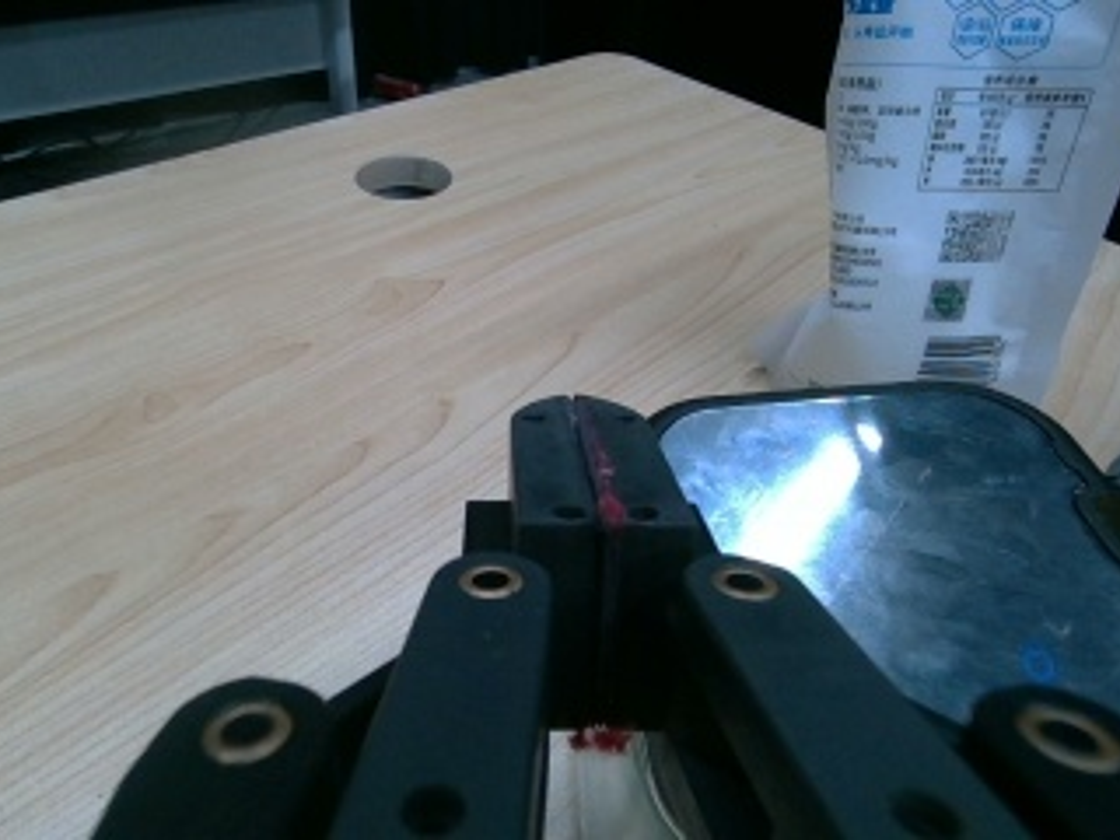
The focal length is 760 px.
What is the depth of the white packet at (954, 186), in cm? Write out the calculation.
Real size ≈ 7.8 cm
Edges: (832, 157), (1108, 223)
Size in pixels = sqrt((1108 - 832)^2 + (223 - 157)^2) = 284 px
Distance from the camera = focal length * real size / size in pixels = 760 * 7.8 / 284 = 20.9 cm
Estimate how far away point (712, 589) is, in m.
0.07
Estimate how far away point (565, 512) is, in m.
0.08
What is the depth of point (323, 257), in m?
0.33
